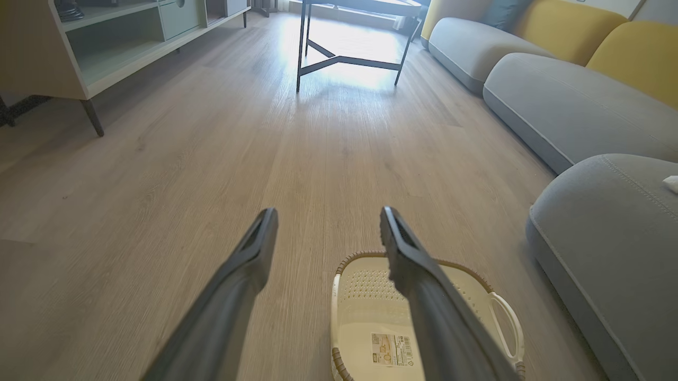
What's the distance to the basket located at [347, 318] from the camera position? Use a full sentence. From where the picture was taken, the basket located at [347, 318] is about 54.2 centimetres away.
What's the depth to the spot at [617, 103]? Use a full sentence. The estimated depth of the spot at [617, 103] from the camera is 93.3 centimetres.
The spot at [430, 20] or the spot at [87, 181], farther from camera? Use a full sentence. In this photo, of the spot at [430, 20] and the spot at [87, 181], the more distant one is the spot at [430, 20].
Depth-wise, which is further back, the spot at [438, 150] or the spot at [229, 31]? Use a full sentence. Of the spot at [438, 150] and the spot at [229, 31], the one farther from the camera is the spot at [229, 31].
